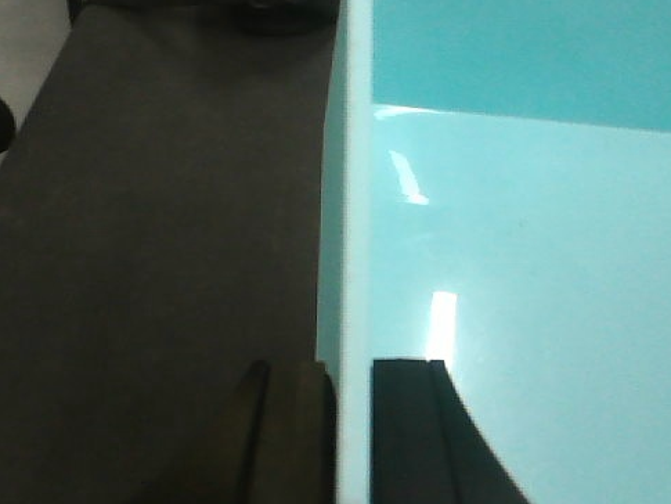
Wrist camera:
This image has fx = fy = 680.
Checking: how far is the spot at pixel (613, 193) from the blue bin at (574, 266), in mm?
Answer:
approx. 30 millimetres
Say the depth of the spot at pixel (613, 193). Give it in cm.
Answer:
approx. 22.6 centimetres
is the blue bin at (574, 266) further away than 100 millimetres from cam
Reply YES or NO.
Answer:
YES
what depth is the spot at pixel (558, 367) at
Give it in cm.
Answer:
approx. 20.9 centimetres
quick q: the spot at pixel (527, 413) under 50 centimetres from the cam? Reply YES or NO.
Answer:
YES
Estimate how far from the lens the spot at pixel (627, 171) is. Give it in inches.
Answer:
approx. 9.0 inches
